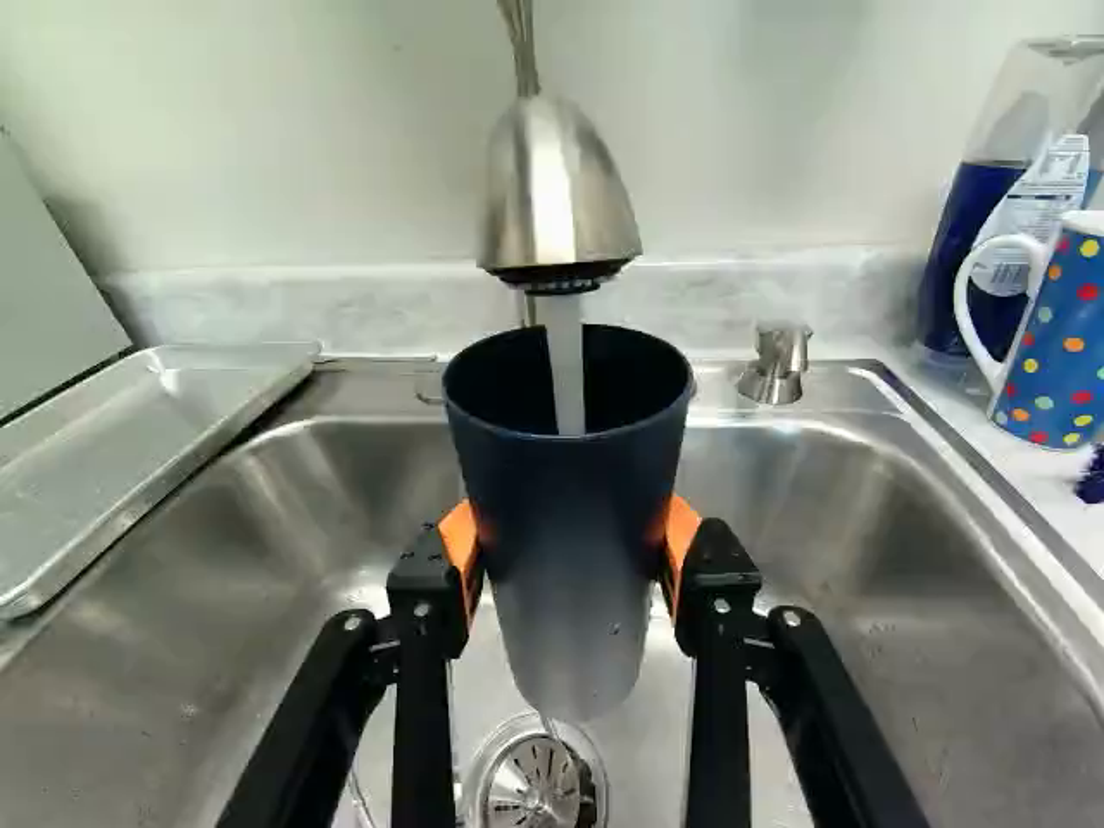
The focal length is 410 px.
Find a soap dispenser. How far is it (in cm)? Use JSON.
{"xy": [777, 363], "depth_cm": 33.8}
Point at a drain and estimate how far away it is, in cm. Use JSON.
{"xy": [532, 785], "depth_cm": 32.5}
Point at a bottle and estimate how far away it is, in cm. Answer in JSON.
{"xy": [970, 242], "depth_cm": 30.0}
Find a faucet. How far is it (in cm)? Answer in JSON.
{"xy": [556, 181], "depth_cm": 11.9}
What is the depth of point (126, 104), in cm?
37.1
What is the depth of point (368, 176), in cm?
39.5
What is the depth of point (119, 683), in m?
0.268
